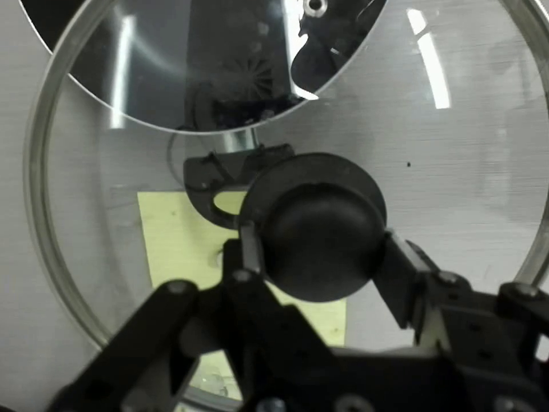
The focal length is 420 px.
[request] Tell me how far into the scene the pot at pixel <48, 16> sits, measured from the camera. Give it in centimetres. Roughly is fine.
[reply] 26
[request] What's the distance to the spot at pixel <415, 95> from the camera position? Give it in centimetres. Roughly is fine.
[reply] 38
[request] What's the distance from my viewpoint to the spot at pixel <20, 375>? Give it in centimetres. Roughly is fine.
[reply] 54
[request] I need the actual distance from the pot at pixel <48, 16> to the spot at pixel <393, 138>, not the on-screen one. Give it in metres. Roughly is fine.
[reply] 0.29
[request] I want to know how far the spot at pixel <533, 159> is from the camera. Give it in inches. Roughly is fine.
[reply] 15
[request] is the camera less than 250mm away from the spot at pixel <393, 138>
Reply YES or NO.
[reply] NO.
